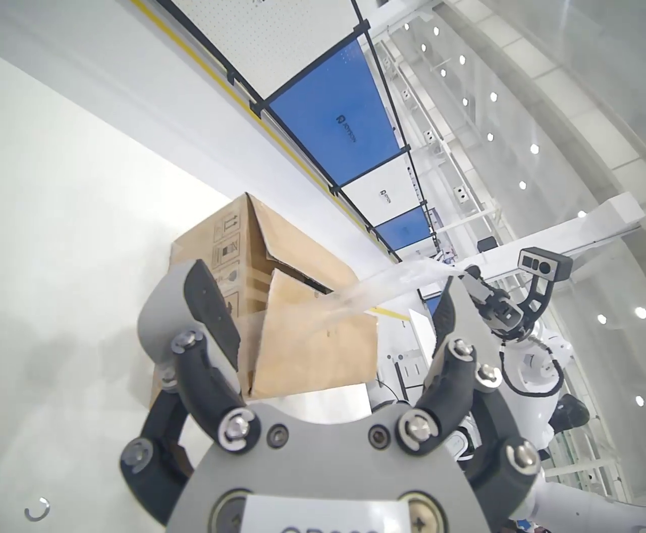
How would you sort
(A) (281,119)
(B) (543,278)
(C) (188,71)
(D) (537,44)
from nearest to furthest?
(B) (543,278)
(C) (188,71)
(A) (281,119)
(D) (537,44)

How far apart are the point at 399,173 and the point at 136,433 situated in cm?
346.5

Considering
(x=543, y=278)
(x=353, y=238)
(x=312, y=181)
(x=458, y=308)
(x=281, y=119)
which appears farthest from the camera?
(x=353, y=238)

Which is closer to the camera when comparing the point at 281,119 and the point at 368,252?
the point at 281,119

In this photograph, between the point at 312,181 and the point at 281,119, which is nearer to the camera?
the point at 281,119

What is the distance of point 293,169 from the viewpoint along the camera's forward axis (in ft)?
7.933

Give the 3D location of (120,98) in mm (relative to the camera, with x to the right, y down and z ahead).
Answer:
(-943, -758, 1005)

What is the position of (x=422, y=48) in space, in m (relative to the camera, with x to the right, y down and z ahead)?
(2.979, -7.061, 7.353)

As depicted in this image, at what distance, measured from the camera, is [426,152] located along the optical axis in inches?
278.04

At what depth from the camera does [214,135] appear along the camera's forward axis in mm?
1511

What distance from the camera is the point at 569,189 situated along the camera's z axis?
5.827m

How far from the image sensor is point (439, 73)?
720.4 cm

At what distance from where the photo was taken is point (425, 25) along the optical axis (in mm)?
7202

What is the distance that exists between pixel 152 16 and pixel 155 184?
1912 mm

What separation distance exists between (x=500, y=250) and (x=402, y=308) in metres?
3.636

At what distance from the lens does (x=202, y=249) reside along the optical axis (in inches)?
12.45

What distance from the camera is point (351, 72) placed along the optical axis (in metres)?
2.006

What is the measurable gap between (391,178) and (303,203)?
5.031 ft

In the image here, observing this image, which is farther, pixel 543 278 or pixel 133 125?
pixel 133 125

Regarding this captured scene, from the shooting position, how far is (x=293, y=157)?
251.4cm

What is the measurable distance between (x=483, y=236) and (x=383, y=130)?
19.178 feet

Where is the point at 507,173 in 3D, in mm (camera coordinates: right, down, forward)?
(5153, -2703, 6783)

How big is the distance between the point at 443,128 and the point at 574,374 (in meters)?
7.703
